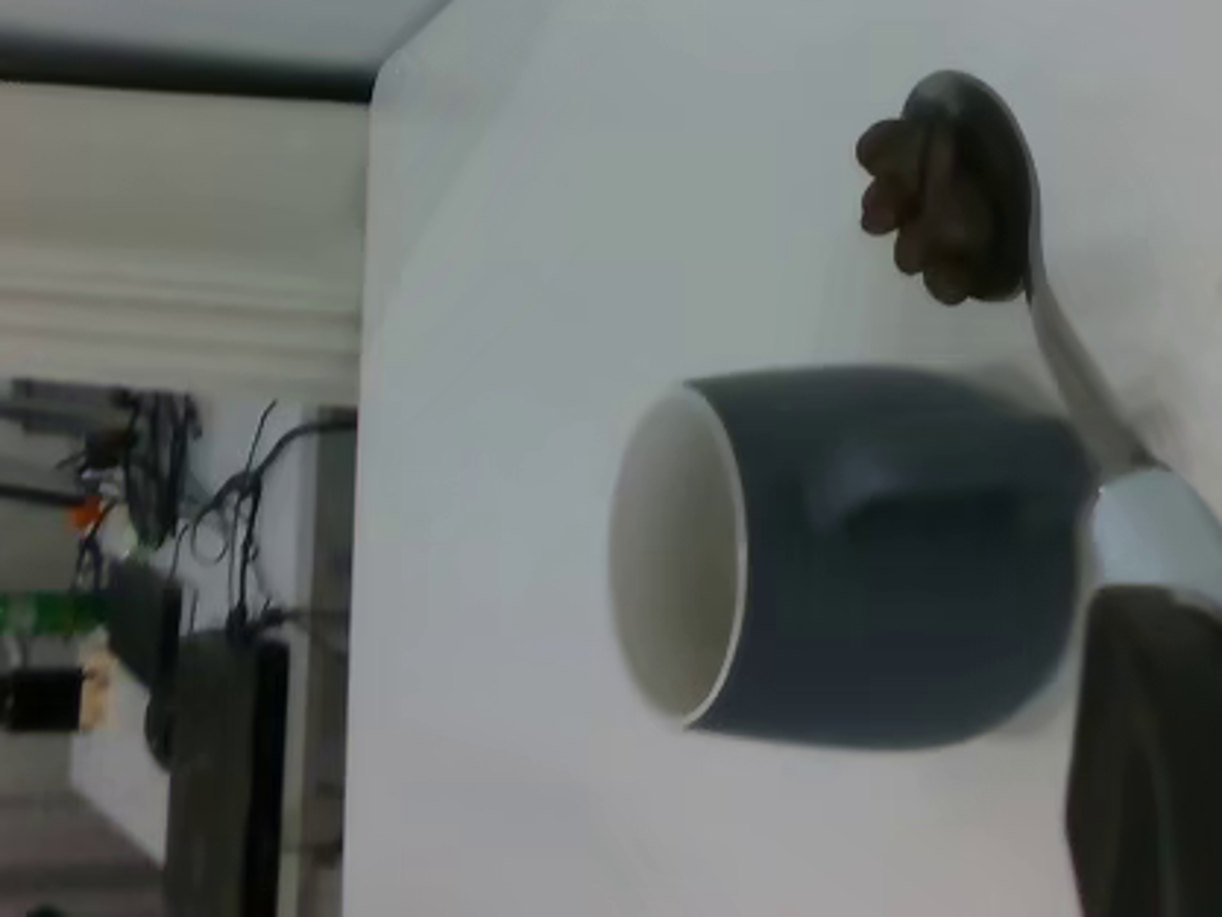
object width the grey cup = 11.1 cm
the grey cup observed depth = 37.8 cm
